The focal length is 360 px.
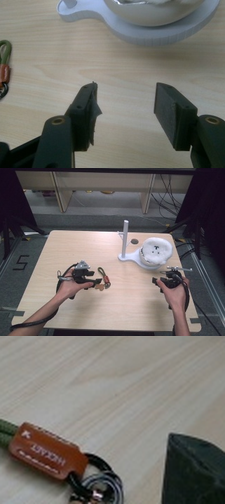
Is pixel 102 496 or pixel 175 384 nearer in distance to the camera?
pixel 102 496

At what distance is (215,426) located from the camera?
0.241 metres

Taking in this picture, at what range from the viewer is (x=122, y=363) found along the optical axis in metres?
0.250

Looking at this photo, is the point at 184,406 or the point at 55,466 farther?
the point at 184,406

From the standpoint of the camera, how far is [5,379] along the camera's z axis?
210 mm

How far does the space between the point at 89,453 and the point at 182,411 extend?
7.3 centimetres

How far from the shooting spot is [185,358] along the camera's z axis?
0.274 metres

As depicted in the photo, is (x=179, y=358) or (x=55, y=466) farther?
(x=179, y=358)

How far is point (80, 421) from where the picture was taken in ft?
0.688

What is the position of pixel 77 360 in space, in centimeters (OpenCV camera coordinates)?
(-2.4, -3.9, 23.9)

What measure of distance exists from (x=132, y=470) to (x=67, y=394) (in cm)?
5.9

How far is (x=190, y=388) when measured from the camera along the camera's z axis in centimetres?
25.6

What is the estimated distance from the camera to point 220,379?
10.65 inches

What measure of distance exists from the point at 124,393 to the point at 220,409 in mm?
65

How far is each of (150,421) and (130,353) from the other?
58 mm

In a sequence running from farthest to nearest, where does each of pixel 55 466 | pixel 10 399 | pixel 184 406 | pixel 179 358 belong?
pixel 179 358 > pixel 184 406 > pixel 10 399 > pixel 55 466

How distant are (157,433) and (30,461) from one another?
3.29 inches

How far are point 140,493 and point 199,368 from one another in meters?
0.116

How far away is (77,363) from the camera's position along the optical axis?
0.779 ft

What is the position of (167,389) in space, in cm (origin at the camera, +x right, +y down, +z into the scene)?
(3.4, -1.9, 24.8)

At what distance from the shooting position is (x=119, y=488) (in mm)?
184

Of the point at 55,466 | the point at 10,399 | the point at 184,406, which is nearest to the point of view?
the point at 55,466

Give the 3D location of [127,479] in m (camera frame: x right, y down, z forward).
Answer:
(0.007, 0.032, 0.196)
